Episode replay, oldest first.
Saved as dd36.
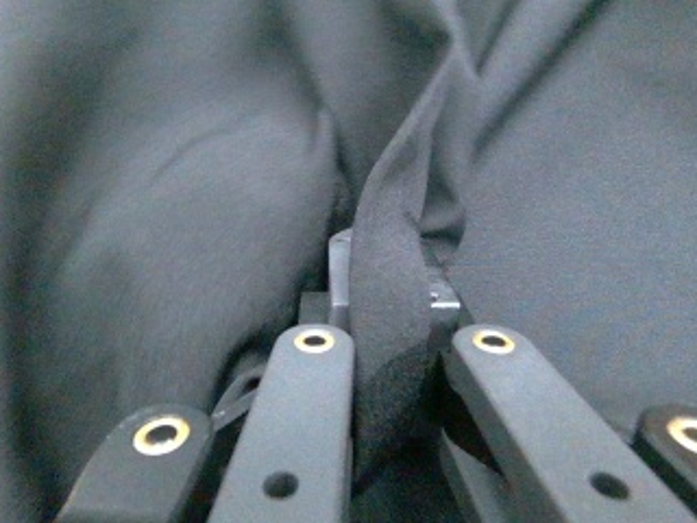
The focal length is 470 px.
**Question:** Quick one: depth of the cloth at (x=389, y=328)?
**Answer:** 8.6cm.

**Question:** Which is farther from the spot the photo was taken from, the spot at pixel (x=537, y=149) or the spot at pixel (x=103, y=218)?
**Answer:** The spot at pixel (x=537, y=149).

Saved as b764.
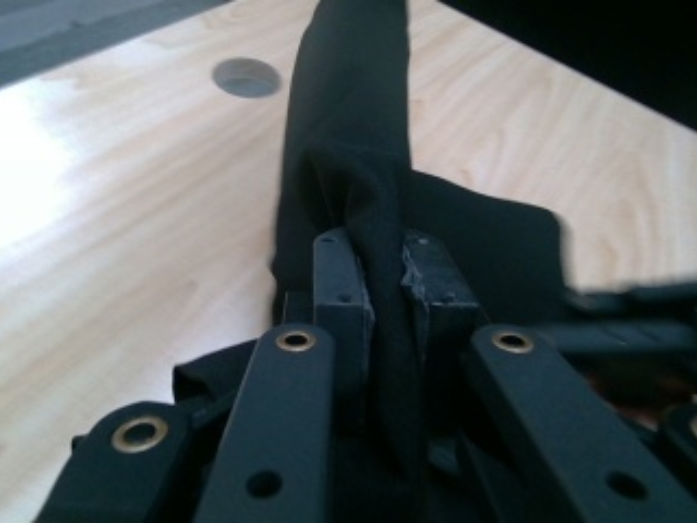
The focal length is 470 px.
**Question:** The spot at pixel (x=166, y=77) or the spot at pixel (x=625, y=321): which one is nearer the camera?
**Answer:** The spot at pixel (x=625, y=321).

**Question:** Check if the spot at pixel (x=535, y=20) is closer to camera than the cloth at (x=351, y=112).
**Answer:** No.

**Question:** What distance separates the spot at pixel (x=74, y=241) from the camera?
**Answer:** 22.9cm.

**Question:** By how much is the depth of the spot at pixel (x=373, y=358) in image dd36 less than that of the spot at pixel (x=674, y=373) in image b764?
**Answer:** 8.3cm.

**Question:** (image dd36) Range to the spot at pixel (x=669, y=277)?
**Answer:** 18.0cm.

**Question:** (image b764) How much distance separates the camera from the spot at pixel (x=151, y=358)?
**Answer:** 20.3cm.

